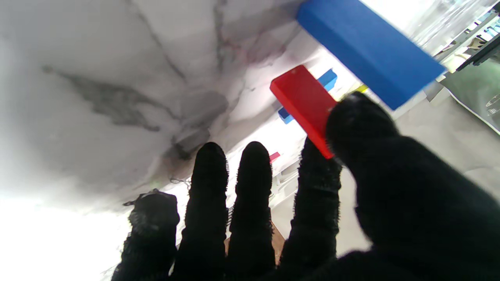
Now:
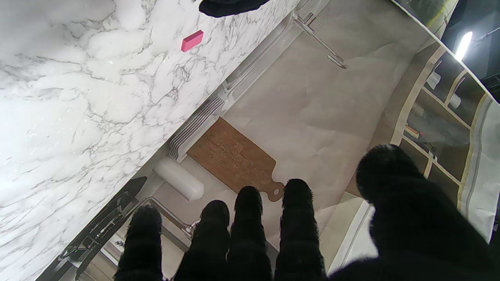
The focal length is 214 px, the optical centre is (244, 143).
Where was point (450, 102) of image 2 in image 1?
out of view
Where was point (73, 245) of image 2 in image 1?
out of view
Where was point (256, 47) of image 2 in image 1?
hidden
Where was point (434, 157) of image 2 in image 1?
out of view
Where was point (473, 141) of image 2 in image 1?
out of view
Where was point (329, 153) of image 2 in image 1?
out of view
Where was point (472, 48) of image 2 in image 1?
out of view
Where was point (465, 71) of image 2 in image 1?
out of view
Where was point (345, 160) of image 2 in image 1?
out of view
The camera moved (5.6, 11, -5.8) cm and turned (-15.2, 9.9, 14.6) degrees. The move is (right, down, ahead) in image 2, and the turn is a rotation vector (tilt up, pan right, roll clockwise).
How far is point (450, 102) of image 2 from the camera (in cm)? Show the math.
In image 1: out of view, so can't triangulate
Estimated depth ≈ 92.8 cm
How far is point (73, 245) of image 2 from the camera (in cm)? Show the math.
In image 1: out of view, so can't triangulate
Estimated depth ≈ 53.1 cm
